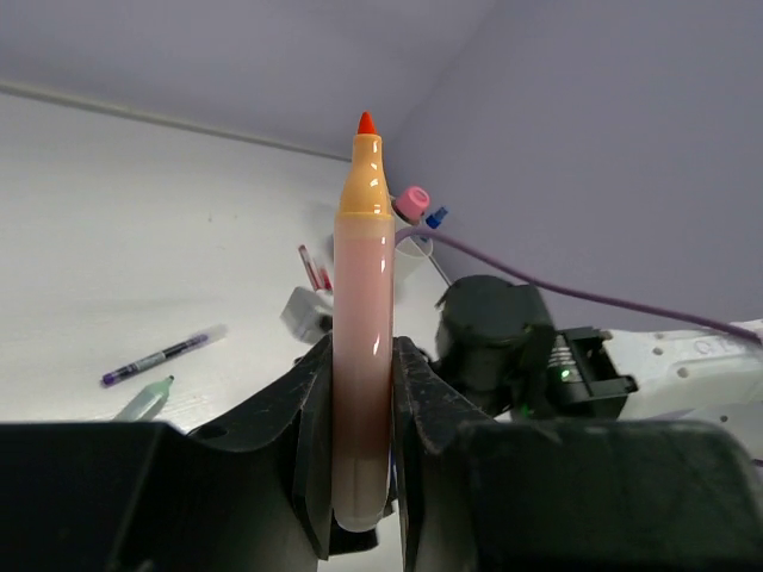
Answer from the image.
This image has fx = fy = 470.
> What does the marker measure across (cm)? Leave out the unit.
1.5
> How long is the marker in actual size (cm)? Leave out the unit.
10.6
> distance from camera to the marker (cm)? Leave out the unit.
11.3
